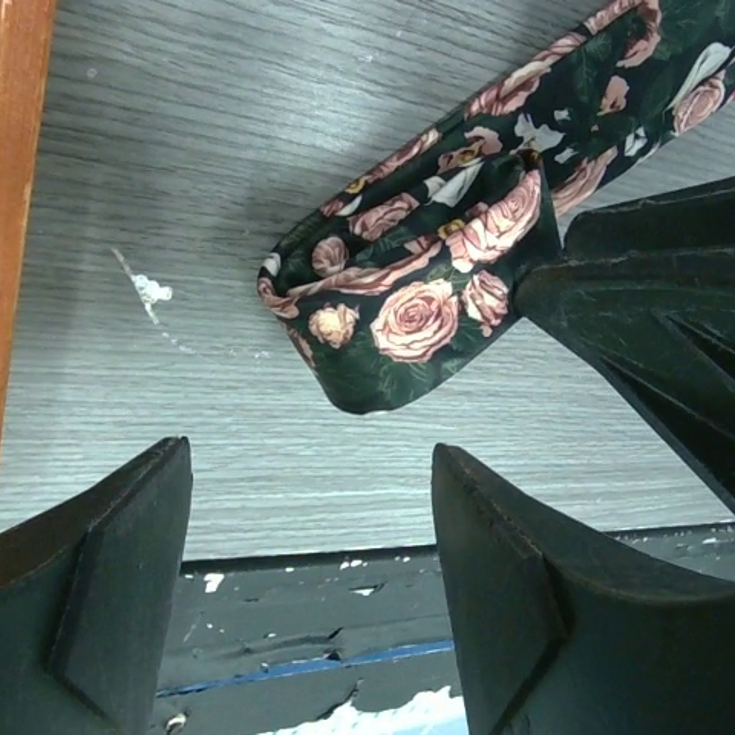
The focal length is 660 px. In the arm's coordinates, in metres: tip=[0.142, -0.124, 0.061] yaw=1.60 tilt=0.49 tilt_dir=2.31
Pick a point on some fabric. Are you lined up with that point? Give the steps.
Fabric: at (389, 276)
Where the gripper would land: (243, 346)
Offset right in the image ≈ 0.026 m
Offset up in the image ≈ 0.032 m
Image right, in the arm's axes = (cos(yaw), sin(yaw)) = (cos(1.60), sin(1.60)) = (-0.029, 1.000)
Image up, in the arm's axes = (-sin(yaw), cos(yaw)) = (-1.000, -0.029)
Move = offset right × image right + offset up × image up = 0.026 × (-0.029, 1.000) + 0.032 × (-1.000, -0.029) = (-0.033, 0.025) m
Target = tip + move = (0.142, -0.124) + (-0.033, 0.025) = (0.109, -0.099) m
Distance to move = √((-0.033)² + 0.025²) = 0.041 m
Lined up (within 0.02 m)? 0.041 ≥ 0.02, so no
